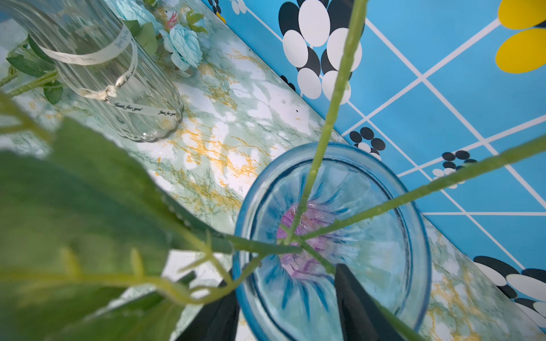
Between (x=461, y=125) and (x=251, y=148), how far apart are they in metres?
0.292

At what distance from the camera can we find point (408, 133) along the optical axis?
28.6 centimetres

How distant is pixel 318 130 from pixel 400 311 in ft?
1.021

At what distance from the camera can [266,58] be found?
387 millimetres

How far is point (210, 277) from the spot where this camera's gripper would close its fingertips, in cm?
22.1

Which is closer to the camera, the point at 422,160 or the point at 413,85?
the point at 413,85

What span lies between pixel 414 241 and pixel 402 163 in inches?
10.48

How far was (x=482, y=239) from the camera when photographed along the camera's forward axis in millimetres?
316

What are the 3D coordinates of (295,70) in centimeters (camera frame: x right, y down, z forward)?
(2.2, -16.8, 35.7)

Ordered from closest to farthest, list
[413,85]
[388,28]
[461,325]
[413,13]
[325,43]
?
[413,13] < [388,28] < [413,85] < [325,43] < [461,325]

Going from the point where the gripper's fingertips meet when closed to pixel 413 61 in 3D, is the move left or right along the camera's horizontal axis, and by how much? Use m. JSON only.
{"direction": "right", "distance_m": 0.152}

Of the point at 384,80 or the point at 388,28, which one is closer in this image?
the point at 388,28

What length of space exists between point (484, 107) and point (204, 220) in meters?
0.370

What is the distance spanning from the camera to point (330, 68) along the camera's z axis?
30.5 cm

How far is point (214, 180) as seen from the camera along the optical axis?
0.306 metres

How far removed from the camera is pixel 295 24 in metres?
0.298

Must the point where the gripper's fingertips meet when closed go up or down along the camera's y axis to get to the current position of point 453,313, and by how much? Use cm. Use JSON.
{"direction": "down", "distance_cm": 18.4}

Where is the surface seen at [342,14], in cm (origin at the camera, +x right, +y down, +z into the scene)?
(7.5, -18.2, 24.5)

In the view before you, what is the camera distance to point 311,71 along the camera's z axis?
0.334 metres

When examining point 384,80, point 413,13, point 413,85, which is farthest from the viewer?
point 384,80

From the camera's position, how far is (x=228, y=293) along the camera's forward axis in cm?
8.2

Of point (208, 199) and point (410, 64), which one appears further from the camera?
point (208, 199)

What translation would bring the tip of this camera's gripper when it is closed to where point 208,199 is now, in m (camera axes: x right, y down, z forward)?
(-0.117, -0.003, 0.200)

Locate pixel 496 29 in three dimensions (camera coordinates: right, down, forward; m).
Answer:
(0.185, -0.112, 0.165)

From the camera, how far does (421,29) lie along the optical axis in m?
0.199

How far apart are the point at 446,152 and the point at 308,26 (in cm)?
26.0

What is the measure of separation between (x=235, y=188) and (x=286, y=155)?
22.1 cm
